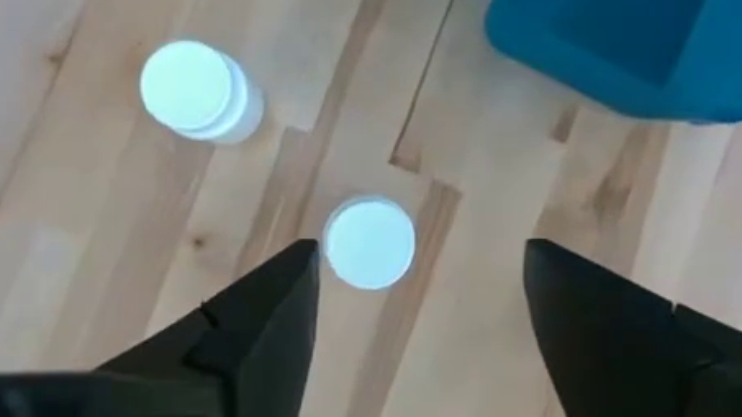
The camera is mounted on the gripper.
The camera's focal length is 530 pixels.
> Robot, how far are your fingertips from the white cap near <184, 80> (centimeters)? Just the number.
14.4
